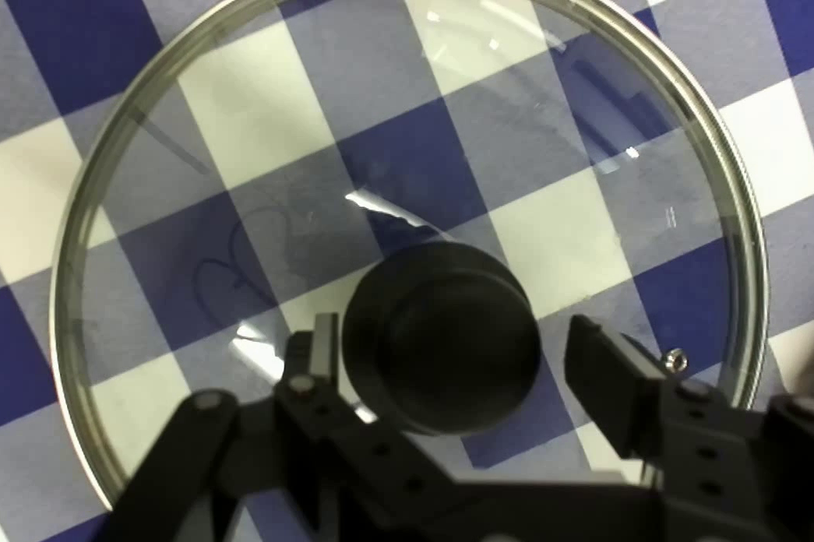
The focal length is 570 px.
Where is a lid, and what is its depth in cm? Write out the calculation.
Location: (341, 131)
Edge pixels: (57, 258), (758, 219)
Size in pixels = √((758 - 57)² + (258 - 219)²) = 702 px
True size ≈ 24.6 cm
Distance from the camera = focal length · true size / size in pixels = 570 · 24.6 / 702 = 20.0 cm
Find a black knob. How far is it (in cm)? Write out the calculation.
Location: (442, 339)
Edge pixels: (441, 242), (441, 433)
Size in pixels = 433 - 242 = 191 px
True size ≈ 5.7 cm
Distance from the camera = focal length · true size / size in pixels = 570 · 5.7 / 191 = 17.0 cm
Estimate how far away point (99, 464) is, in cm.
20.1
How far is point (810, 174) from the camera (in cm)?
21.3
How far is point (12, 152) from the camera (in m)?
0.194
